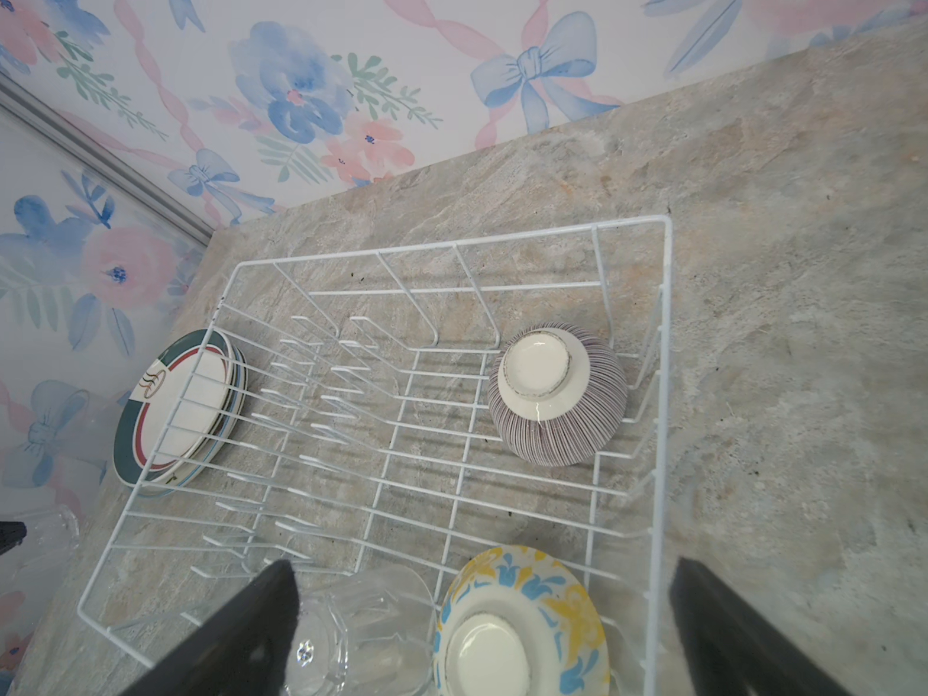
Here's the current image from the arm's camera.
Q1. To reach the upturned purple-striped bowl at column 555, row 395 in this image, which way should the upturned yellow-blue bowl at column 522, row 628 go vertically?
A1. Up

Q2. If a person nudged the upturned purple-striped bowl at column 555, row 395 into line with the gripper, toward which side of the image would they nudge it?
A2. Left

Q3. Do the jaws appear to the right of the upturned yellow-blue bowl at column 522, row 628?
A3. No

